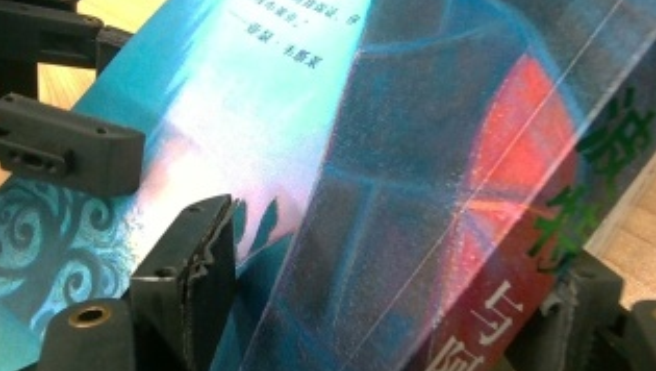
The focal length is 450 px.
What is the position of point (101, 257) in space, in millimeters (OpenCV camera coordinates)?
(-72, 23, 141)

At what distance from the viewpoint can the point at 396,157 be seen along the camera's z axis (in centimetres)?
9.1

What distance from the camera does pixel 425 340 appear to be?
7.2 centimetres

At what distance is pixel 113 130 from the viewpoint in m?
0.137

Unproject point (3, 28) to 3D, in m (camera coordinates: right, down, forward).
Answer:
(-0.126, -0.061, 0.173)

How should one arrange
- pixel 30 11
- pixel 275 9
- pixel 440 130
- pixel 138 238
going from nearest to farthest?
pixel 440 130 < pixel 138 238 < pixel 275 9 < pixel 30 11

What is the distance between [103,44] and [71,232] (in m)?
0.078

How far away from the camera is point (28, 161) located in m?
0.135

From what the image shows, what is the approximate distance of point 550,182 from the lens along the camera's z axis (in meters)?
0.072

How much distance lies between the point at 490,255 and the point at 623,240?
3.82 inches

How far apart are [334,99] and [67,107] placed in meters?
0.224

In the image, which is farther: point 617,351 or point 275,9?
point 275,9

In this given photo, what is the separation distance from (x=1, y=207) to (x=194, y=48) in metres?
0.099

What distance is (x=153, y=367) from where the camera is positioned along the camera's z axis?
2.66 inches

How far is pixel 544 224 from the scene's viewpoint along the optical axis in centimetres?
7.4

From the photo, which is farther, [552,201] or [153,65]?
[153,65]

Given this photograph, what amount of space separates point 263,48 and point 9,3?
12.2 centimetres

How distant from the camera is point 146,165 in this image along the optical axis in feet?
0.479

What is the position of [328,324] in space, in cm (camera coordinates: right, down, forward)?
(0.0, 2.5, 8.1)

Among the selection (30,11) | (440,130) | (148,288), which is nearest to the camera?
(148,288)

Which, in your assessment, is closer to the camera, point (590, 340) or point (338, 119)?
point (590, 340)

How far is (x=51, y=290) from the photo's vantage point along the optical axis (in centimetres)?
14.9

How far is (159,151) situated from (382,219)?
3.45 inches
